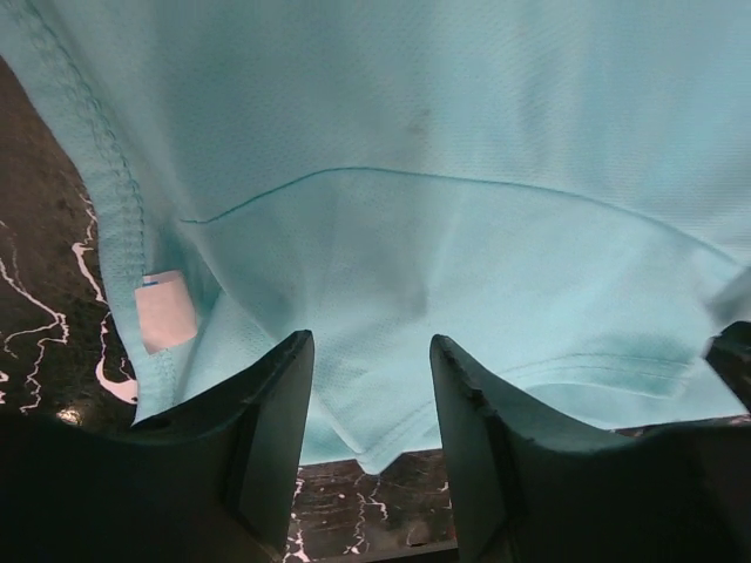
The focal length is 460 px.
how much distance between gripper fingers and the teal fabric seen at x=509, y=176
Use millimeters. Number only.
68
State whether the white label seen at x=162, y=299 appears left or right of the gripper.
left
